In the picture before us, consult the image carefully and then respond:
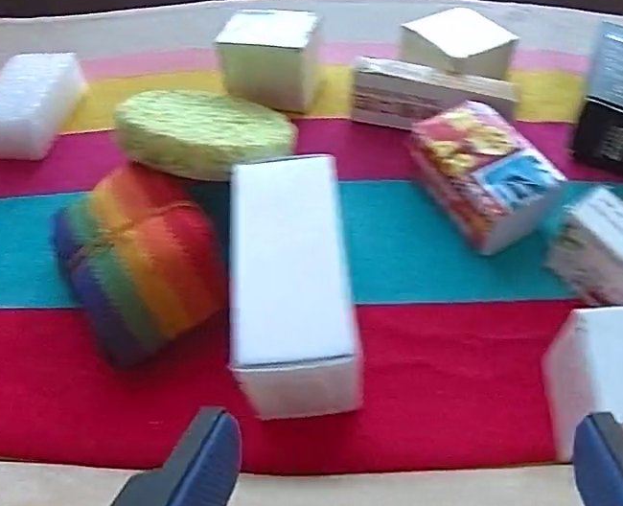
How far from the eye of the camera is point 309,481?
183 millimetres

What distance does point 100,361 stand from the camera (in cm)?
21.4

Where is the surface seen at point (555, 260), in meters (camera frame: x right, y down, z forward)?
(0.097, 0.003, 0.221)

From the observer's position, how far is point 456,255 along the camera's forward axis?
0.234 meters

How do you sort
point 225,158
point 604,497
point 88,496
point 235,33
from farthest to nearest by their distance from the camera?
1. point 235,33
2. point 225,158
3. point 88,496
4. point 604,497

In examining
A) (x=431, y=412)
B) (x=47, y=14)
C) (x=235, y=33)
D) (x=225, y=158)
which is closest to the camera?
(x=431, y=412)

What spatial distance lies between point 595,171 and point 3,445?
0.938 ft

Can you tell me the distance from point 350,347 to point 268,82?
15.8 cm

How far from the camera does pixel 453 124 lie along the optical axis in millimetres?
239

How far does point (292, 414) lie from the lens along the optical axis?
0.195 metres

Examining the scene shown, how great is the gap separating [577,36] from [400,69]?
0.509 feet

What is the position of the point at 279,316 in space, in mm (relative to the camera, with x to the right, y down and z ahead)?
(-10, 19, 175)

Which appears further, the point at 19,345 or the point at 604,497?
the point at 19,345

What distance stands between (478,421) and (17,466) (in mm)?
169

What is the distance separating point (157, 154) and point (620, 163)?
0.207 metres

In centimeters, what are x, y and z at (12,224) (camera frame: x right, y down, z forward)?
(-14.5, -1.4, 25.9)

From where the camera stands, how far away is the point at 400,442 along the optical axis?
0.190 m

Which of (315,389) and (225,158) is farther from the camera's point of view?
(225,158)

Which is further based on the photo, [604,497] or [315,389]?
[315,389]

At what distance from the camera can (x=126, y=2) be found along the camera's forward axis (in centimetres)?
37.1

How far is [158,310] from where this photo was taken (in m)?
0.200

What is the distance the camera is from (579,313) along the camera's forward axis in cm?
17.0

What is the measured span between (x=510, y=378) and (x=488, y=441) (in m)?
0.026
